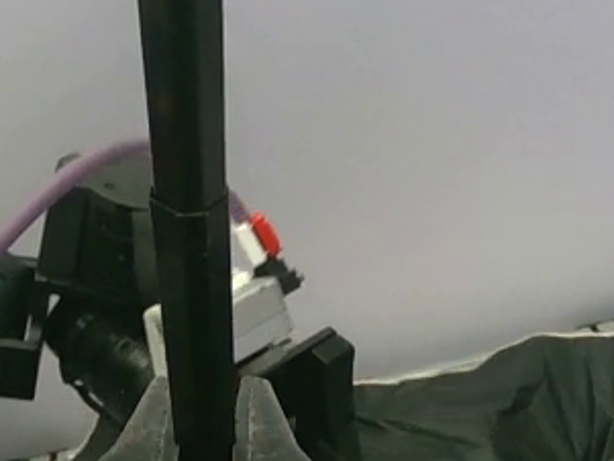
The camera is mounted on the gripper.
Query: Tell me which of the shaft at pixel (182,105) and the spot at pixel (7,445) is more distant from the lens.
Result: the spot at pixel (7,445)
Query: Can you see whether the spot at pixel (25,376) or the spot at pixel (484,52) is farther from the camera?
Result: the spot at pixel (484,52)
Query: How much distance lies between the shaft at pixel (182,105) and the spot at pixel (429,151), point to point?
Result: 0.716 m
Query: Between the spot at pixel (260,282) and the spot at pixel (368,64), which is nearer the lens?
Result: the spot at pixel (260,282)
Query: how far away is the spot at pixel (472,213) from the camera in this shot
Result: 0.824 m
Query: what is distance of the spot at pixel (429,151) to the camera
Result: 0.780 m
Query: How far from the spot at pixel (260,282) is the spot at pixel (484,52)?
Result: 0.498 m
